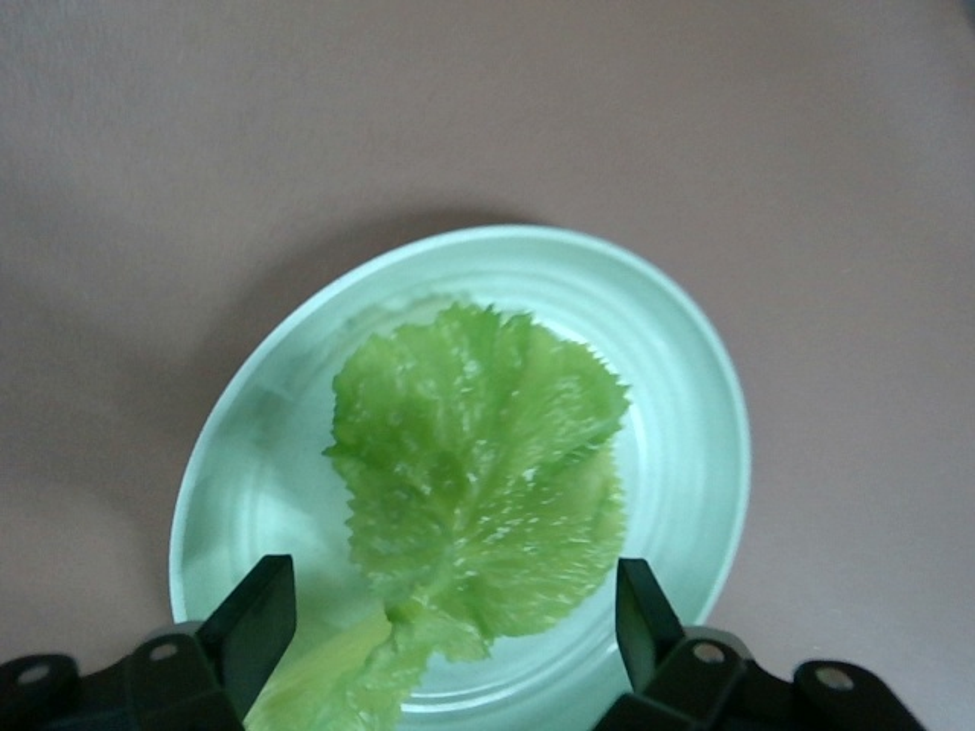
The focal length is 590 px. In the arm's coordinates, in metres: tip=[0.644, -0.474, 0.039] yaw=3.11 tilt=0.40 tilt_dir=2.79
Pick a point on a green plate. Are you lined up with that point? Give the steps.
Green plate: pixel (262, 494)
Where the gripper would land: (428, 551)
Gap right in the picture ≈ -0.048 m
Gap up in the picture ≈ 0.024 m
Picture right, in the arm's axes = (cos(yaw), sin(yaw)) = (cos(3.11), sin(3.11)) = (-1.000, 0.032)
Picture up, in the arm's axes = (-sin(yaw), cos(yaw)) = (-0.032, -1.000)
Move = gap right × picture right + gap up × picture up = -0.048 × (-1.000, 0.032) + 0.024 × (-0.032, -1.000) = (0.047, -0.026) m
Goal = tip + move = (0.644, -0.474) + (0.047, -0.026) = (0.691, -0.500) m
Length of the move = √(0.047² + (-0.026)²) = 0.054 m
Lined up (within 0.02 m)? 0.054 ≥ 0.02, so no
